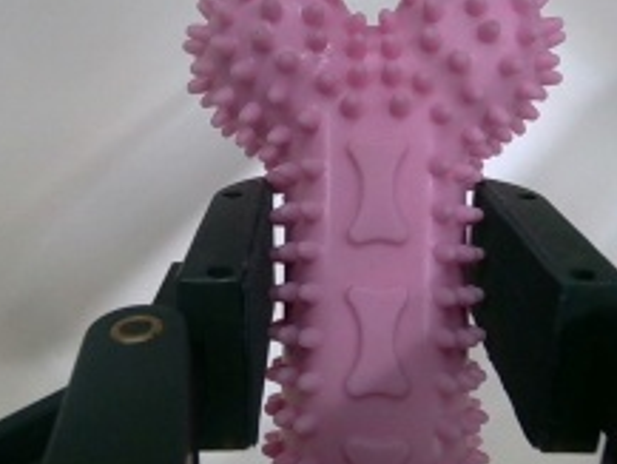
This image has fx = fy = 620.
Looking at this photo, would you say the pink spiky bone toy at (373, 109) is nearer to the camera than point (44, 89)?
yes

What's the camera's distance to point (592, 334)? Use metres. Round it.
Maybe 0.07 metres.

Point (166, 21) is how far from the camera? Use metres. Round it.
0.20 metres.

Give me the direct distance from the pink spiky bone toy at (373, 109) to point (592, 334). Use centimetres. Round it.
Around 4 centimetres, point to point.

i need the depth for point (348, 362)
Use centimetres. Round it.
Somewhere near 8 centimetres.

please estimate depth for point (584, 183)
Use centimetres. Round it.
24 centimetres from the camera.

